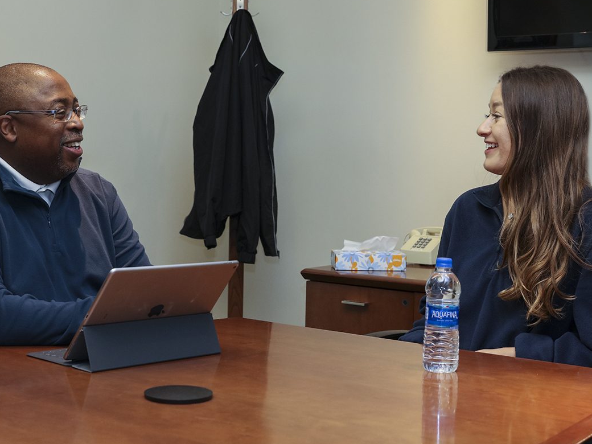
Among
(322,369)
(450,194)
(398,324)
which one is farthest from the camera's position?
(450,194)

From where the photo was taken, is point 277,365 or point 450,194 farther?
point 450,194

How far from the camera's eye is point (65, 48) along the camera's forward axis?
11.2 feet

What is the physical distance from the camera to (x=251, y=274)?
4269 millimetres

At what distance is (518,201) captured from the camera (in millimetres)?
1845

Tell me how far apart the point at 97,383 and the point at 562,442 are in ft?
2.34

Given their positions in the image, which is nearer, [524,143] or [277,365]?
[277,365]

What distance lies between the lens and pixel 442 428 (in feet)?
3.31

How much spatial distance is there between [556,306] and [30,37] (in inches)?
100

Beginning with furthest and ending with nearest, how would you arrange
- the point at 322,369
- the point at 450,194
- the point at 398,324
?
1. the point at 450,194
2. the point at 398,324
3. the point at 322,369

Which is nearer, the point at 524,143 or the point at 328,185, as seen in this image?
the point at 524,143

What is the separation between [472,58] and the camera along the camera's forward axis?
345 centimetres

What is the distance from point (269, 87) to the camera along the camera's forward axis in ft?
12.6

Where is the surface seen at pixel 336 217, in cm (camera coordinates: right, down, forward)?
(21, -2, 391)

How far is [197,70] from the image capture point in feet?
13.9

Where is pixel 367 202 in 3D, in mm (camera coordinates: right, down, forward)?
(366, -98, 3791)

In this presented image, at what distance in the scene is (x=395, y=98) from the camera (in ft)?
12.1

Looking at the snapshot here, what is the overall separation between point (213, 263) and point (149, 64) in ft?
9.11

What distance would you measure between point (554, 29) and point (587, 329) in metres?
1.90

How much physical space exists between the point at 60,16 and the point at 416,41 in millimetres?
1689

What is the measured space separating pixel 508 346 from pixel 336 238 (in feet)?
7.06

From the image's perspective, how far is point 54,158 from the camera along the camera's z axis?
1968mm

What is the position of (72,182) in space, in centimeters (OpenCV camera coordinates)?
(-63, -11, 205)
